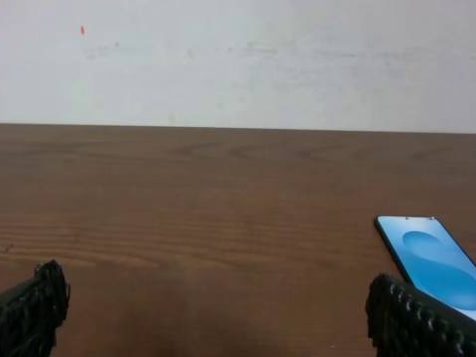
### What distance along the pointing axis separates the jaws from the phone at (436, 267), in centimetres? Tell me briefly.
About 17.4 cm, forward only.

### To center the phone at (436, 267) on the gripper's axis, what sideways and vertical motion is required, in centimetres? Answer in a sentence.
The gripper should go 21.7 cm to the right and 14.4 cm down.

